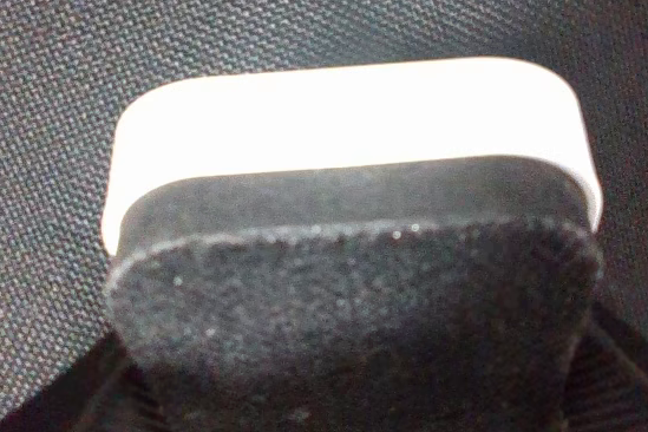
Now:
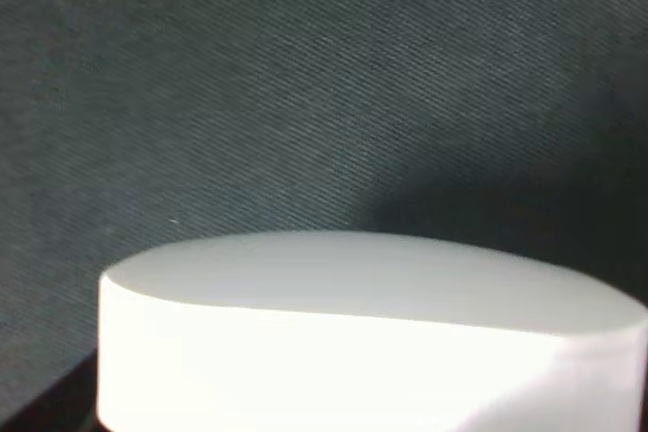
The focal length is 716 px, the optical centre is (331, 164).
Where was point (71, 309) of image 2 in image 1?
out of view
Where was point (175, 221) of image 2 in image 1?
out of view
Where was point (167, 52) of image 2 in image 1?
out of view
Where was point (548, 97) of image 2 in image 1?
out of view
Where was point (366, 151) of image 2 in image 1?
out of view
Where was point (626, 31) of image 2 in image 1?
out of view
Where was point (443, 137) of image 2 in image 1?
out of view
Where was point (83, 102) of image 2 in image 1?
out of view
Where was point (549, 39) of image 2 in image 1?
out of view
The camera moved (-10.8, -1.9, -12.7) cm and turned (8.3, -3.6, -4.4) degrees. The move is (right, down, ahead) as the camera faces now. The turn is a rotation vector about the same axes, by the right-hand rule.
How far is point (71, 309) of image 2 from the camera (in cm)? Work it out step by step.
In image 1: out of view, so can't triangulate
Depth by eye ≈ 26.8 cm
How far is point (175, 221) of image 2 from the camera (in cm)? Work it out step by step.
In image 1: out of view, so can't triangulate
Depth by eye ≈ 26.9 cm
